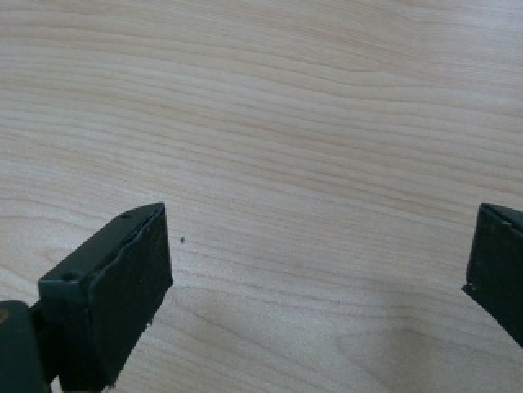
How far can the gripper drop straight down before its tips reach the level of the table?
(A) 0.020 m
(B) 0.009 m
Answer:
A
